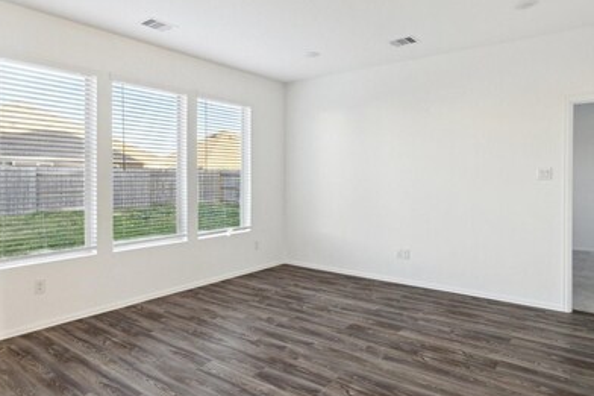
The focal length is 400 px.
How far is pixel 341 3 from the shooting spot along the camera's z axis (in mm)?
3346

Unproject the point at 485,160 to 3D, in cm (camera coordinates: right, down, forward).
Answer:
(218, -44, 447)

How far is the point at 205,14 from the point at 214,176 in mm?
2267

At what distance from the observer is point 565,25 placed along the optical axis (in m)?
3.71

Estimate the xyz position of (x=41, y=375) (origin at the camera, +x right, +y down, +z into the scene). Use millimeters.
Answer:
(-1771, 1227, 2954)

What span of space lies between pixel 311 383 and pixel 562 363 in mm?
1879

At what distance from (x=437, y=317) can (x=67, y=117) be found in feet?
13.5

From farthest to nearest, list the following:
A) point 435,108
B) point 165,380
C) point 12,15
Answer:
point 435,108 → point 12,15 → point 165,380

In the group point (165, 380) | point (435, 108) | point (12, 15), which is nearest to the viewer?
point (165, 380)

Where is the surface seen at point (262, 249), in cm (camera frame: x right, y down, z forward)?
(-49, 76, 609)

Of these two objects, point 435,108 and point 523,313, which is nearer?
point 523,313

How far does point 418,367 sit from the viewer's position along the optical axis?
2.94 m

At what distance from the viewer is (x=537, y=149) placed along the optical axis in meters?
4.13

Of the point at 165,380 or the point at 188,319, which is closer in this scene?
the point at 165,380

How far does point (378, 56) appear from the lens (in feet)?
16.0

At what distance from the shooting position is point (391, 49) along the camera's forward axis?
15.0 feet

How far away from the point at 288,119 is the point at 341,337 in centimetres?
376

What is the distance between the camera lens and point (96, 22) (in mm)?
3875

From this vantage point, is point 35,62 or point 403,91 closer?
point 35,62

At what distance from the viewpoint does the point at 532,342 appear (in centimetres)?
332

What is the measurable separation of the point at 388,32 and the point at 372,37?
206 mm

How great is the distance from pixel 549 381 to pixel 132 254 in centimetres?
398

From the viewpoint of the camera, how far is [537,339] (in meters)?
3.38
